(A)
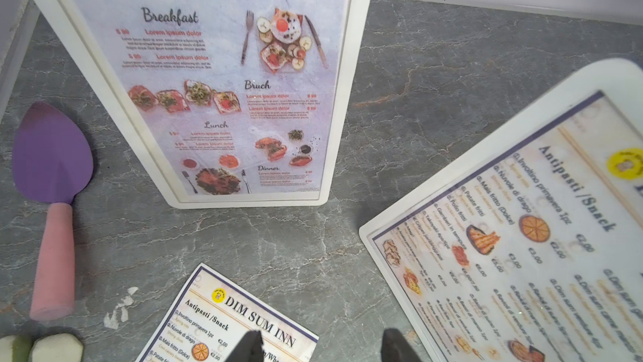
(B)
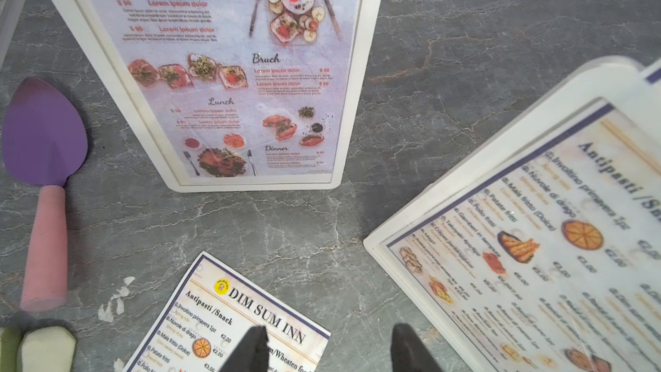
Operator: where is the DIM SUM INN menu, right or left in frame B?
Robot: left
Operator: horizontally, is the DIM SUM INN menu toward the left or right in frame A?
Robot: left
